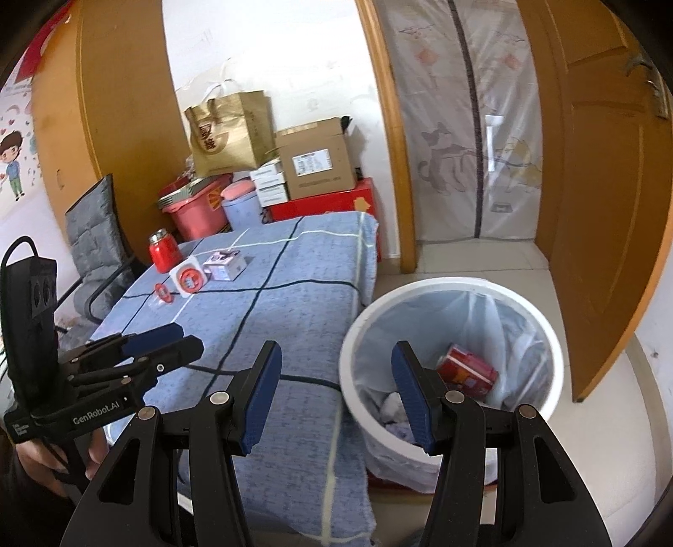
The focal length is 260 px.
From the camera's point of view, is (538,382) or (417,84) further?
(417,84)

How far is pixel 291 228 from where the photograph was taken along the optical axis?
0.583m

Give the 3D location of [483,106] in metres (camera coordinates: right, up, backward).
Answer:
(0.712, 0.844, -0.870)

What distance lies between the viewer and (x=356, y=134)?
891 mm

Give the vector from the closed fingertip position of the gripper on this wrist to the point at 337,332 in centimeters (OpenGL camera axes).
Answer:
(0.3, -2.1, -16.7)

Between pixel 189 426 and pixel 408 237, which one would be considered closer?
pixel 189 426

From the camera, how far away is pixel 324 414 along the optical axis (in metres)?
0.215

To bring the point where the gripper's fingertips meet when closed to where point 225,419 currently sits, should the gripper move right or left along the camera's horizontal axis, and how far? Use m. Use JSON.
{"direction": "left", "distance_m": 0.035}

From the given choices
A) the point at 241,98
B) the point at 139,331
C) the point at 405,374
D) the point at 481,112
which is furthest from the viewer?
the point at 481,112

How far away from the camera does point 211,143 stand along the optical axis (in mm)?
762

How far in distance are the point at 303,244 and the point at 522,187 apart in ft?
4.202

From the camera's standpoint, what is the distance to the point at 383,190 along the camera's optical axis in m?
1.011

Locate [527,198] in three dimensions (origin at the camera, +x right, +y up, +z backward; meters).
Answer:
(1.057, 0.463, -1.069)

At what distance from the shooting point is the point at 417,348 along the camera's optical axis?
34.7cm

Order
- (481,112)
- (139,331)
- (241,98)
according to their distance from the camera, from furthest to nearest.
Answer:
(481,112) > (241,98) > (139,331)

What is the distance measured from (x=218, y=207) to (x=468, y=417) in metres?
1.138

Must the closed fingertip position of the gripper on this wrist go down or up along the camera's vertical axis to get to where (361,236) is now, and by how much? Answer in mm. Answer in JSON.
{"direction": "up", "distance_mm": 128}

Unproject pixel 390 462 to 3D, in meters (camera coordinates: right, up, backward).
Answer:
(0.050, -0.160, -0.186)

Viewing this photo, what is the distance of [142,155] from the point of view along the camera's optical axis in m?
0.761

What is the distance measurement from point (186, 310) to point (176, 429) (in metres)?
0.399

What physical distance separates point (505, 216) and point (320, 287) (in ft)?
4.337

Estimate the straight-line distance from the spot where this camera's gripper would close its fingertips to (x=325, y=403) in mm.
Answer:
123

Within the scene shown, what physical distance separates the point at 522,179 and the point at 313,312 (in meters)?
1.367

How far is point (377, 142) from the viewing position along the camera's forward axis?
0.895m

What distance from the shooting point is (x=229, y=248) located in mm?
569

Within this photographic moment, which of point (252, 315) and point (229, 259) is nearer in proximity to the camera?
point (252, 315)

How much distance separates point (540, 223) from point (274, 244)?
1396mm
